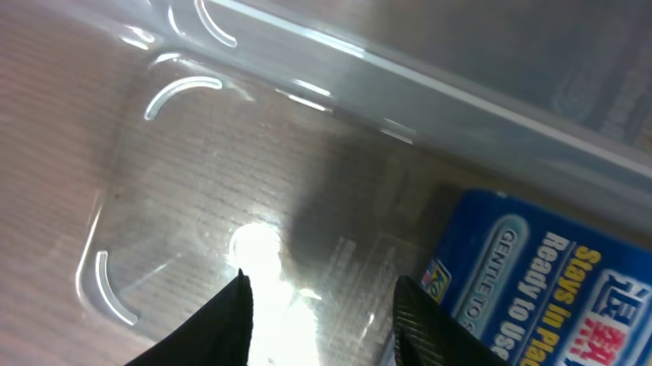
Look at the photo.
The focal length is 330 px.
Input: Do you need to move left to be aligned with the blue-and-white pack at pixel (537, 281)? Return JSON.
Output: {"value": false}
